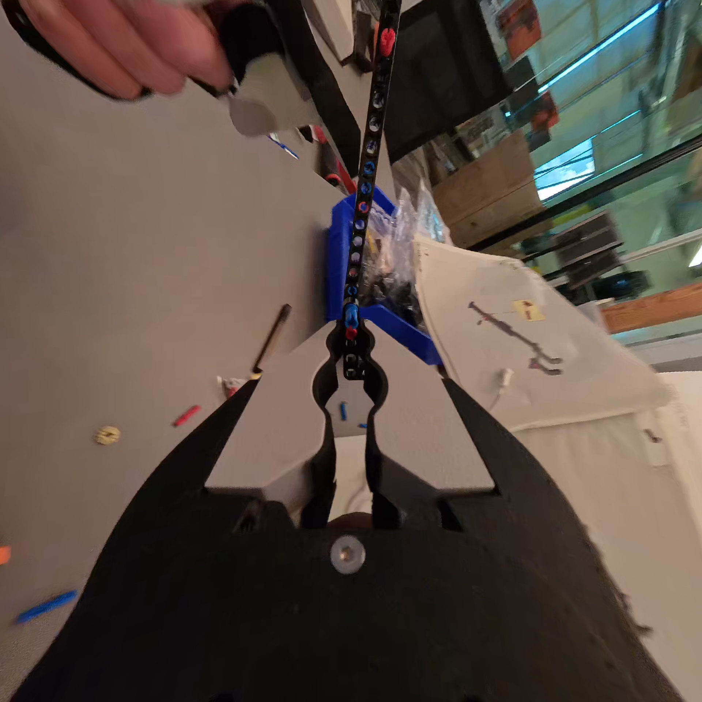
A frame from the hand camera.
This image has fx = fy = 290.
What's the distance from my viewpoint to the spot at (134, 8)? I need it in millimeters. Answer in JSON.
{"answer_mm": 123}
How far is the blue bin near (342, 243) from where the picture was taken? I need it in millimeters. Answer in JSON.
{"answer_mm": 428}
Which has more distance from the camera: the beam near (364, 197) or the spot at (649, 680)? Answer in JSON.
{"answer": "beam near (364, 197)"}
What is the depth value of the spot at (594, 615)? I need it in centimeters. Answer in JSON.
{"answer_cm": 4.6}
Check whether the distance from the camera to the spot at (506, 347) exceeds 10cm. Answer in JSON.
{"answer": true}
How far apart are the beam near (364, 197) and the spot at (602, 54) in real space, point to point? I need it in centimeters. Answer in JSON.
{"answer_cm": 647.1}
